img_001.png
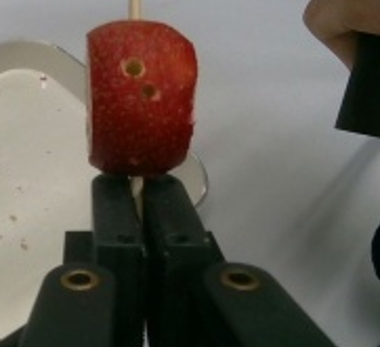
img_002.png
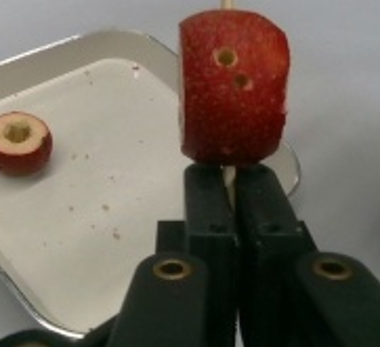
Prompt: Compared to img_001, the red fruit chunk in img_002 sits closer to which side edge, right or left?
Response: Right

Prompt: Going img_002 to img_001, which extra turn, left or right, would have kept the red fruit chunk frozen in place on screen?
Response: Left

